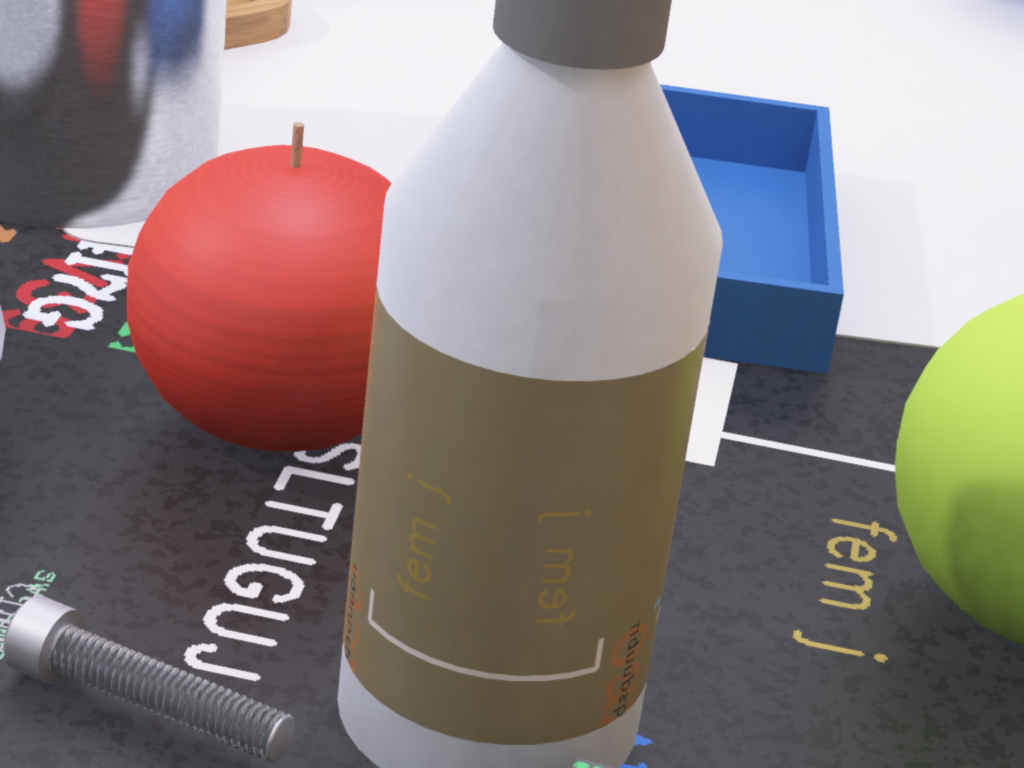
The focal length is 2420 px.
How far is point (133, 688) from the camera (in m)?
0.468
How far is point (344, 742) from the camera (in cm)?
47.5
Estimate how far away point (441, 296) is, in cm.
41.6
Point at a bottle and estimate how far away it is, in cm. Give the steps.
Position in the image: (528, 404)
Opposite edges: (368, 368), (695, 400)
Apparent span = √((695 - 368)² + (400 - 368)²) = 329 px
Real span ≈ 6.0 cm
Depth = focal length × real span / apparent span = 2420 × 6.0 / 329 = 44.1 cm
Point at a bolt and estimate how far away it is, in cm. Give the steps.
Position in the image: (139, 679)
Opposite edges: (9, 624), (290, 741)
Apparent span = √((290 - 9)² + (741 - 624)²) = 304 px
Real span ≈ 6.1 cm
Depth = focal length × real span / apparent span = 2420 × 6.1 / 304 = 48.6 cm
